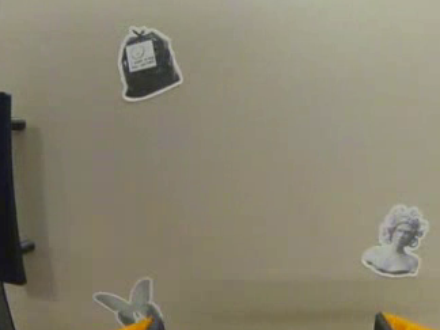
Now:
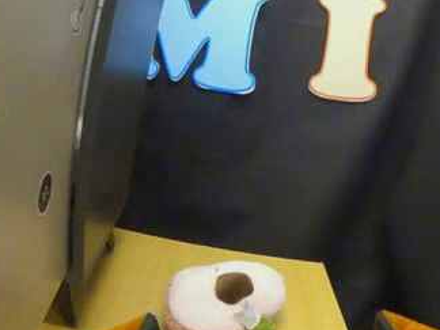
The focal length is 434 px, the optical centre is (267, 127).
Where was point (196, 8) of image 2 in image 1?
hidden
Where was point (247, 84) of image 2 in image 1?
out of view
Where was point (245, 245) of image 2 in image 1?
out of view
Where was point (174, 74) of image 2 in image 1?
hidden
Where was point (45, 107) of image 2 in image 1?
out of view
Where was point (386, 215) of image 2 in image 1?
out of view
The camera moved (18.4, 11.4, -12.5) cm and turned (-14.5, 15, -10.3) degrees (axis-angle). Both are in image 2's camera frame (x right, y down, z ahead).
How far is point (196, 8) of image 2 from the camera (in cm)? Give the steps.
In image 1: hidden, so can't triangulate
Depth by eye ≈ 87.5 cm
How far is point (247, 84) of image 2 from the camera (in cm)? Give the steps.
In image 1: out of view, so can't triangulate
Depth by eye ≈ 87.2 cm
